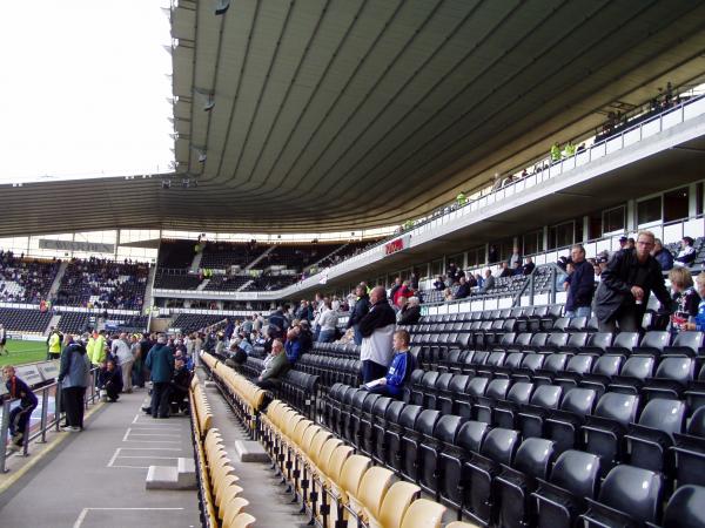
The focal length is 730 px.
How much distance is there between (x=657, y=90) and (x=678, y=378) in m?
22.3

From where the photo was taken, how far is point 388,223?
56625 millimetres

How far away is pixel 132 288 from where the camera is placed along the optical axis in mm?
63406

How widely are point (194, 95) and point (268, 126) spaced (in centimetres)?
416

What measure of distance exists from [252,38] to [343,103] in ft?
20.0

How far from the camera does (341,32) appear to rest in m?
22.3

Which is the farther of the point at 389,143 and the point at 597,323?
the point at 389,143

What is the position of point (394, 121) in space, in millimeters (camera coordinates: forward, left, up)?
(29766, -1694, 5799)

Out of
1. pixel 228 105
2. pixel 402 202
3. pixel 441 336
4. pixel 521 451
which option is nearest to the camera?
pixel 521 451

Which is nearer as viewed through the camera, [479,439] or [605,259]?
[479,439]

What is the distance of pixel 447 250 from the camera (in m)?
32.5

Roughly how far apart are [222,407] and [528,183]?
38.2 feet

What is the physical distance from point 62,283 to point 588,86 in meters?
50.1

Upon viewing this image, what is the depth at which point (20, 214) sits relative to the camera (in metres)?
50.8

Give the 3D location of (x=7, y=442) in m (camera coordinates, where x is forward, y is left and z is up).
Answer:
(10.15, 4.78, -2.48)

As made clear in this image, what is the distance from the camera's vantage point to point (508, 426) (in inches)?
213

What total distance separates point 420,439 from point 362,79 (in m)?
21.7

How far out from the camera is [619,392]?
5168mm

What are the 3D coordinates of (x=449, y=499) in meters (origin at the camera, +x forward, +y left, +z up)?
(4.93, -0.65, -1.58)

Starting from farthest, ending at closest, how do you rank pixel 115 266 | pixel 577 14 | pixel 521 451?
pixel 115 266 → pixel 577 14 → pixel 521 451

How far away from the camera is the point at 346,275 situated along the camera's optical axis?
146ft

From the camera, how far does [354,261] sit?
139ft

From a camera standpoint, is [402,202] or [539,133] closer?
[539,133]
